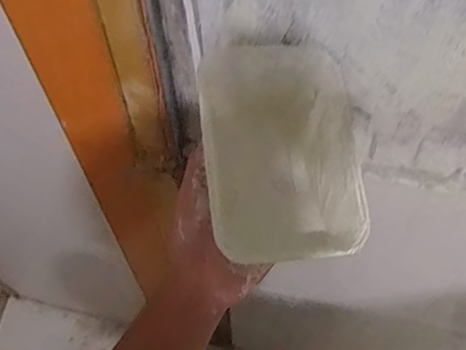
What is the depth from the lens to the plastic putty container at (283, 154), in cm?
41.2
